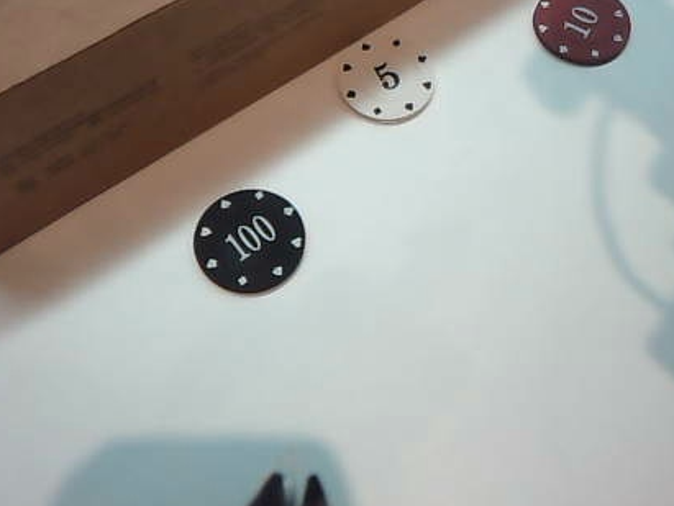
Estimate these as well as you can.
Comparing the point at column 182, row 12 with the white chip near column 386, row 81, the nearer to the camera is the point at column 182, row 12.
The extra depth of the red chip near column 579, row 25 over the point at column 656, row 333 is 0.045 metres.
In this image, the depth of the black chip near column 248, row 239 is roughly 0.259 metres.
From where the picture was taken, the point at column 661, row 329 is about 0.247 metres away.
